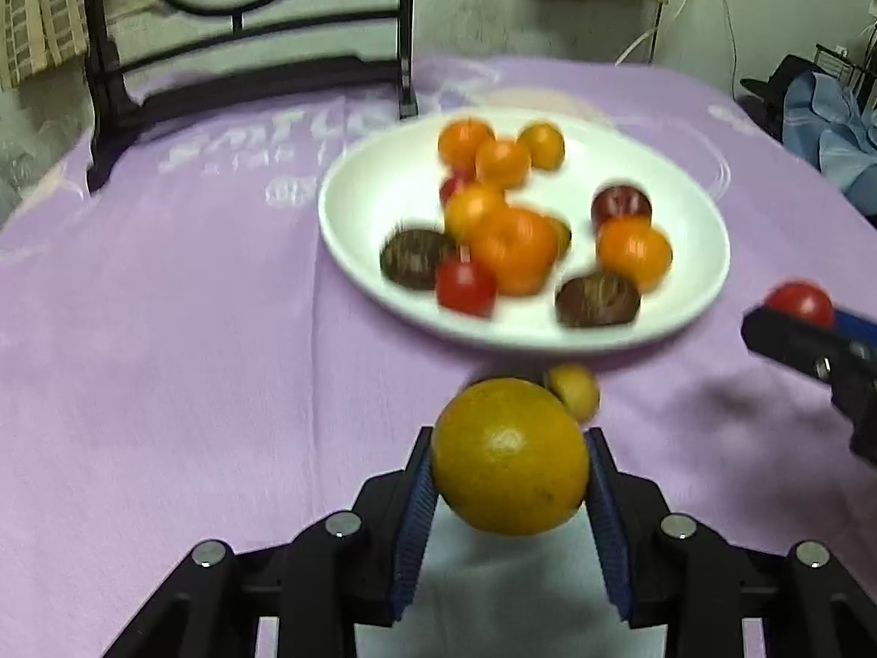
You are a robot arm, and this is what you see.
closer to viewer the purple tablecloth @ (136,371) vs the yellow-orange citrus	The yellow-orange citrus.
the yellow-orange citrus est. width	3.6 cm.
farther from camera (the red tomato vs the white plate)	The white plate.
